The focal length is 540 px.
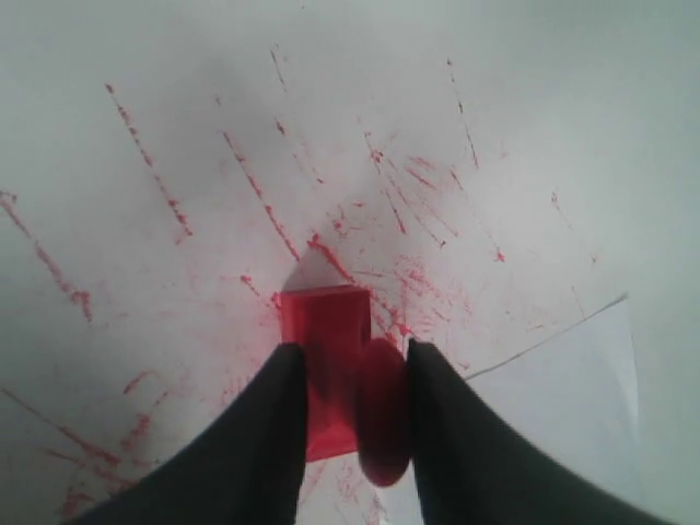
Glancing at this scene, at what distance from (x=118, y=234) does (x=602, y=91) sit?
8.28 inches

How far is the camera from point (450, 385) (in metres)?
0.10

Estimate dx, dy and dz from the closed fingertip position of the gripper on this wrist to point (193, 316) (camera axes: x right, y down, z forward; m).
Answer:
(-0.041, -0.012, 0.018)

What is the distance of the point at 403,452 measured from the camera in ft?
0.36

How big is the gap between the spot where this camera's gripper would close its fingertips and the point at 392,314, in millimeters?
55

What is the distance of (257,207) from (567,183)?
14.0 centimetres

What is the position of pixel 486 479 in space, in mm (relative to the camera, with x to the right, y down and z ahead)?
(17, 30, 68)

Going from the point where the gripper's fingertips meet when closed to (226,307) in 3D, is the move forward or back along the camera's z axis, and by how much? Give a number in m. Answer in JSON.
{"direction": "forward", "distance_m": 0.023}

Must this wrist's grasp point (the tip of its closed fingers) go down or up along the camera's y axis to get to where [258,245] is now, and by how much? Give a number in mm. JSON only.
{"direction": "up", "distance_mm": 30}

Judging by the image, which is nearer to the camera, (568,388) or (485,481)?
(485,481)

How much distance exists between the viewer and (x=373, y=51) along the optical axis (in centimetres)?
17.0

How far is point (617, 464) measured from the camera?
240mm

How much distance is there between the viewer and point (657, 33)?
0.27 metres

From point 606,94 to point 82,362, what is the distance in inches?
9.06

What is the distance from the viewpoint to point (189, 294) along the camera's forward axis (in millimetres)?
137

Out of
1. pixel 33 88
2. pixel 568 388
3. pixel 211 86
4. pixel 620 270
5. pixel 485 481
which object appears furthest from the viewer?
pixel 620 270

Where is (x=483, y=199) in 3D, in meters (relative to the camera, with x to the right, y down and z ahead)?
(0.050, -0.014, 0.197)

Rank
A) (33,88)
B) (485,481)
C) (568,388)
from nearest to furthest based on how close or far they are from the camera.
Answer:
(485,481)
(33,88)
(568,388)

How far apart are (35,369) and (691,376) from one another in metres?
0.29

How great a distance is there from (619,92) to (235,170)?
0.628 feet

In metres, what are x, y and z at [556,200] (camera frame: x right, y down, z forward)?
(0.085, -0.015, 0.221)

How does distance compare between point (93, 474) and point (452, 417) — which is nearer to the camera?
point (452, 417)

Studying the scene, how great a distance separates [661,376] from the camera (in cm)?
26.3

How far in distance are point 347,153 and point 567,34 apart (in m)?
0.12

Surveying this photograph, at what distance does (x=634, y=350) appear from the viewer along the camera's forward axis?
0.25 meters

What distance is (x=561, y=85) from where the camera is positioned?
224 mm

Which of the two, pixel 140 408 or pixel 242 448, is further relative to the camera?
pixel 140 408
